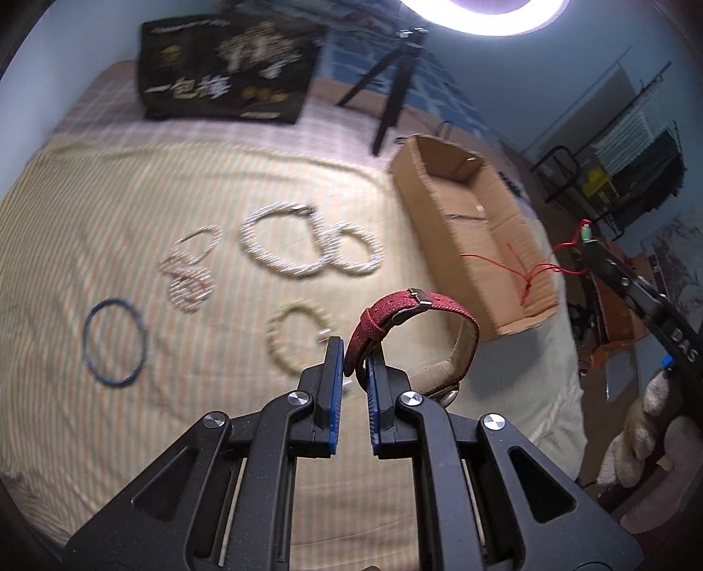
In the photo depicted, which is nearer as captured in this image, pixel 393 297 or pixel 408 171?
pixel 393 297

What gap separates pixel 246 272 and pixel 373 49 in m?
0.936

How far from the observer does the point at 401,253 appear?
0.292 m

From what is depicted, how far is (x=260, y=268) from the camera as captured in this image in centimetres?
22.6

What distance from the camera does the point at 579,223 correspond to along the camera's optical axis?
1.761m

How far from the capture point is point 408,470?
0.643 feet

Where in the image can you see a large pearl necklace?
[307,250]

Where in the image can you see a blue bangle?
[114, 343]

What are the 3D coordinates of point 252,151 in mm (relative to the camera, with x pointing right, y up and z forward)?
(-115, 144, 274)

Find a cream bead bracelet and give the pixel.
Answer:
(294, 338)

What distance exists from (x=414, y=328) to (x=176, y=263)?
0.228 m

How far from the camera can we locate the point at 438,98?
0.655 metres

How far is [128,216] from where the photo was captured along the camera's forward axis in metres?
0.189

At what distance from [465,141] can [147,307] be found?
63.4cm

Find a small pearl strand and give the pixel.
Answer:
(189,272)

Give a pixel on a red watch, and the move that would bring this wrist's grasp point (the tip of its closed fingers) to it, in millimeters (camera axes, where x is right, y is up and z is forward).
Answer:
[421,307], offset (27, 23, -27)

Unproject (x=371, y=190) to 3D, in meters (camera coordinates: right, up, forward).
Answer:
(0.022, 0.104, 0.314)

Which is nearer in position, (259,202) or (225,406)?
(225,406)

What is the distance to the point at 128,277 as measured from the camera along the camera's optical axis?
6.79 inches

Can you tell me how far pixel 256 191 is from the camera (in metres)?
0.256

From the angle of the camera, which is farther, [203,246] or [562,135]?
[562,135]

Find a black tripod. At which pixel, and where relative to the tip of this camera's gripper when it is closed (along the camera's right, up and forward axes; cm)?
(397,87), offset (6.2, 29.4, 17.1)

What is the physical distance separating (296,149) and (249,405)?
11.18 inches
